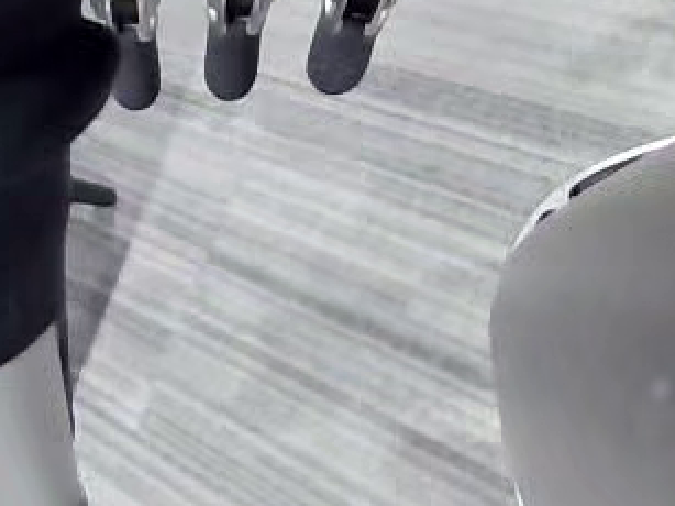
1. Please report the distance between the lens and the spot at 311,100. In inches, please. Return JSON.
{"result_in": 25.2}
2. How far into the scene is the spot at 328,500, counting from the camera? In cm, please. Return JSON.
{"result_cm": 63.3}
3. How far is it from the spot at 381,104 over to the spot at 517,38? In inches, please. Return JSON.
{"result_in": 4.9}
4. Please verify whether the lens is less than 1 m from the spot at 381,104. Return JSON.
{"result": true}
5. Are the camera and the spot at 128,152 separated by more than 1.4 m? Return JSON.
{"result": false}
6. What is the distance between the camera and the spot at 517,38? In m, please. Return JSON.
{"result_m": 0.581}
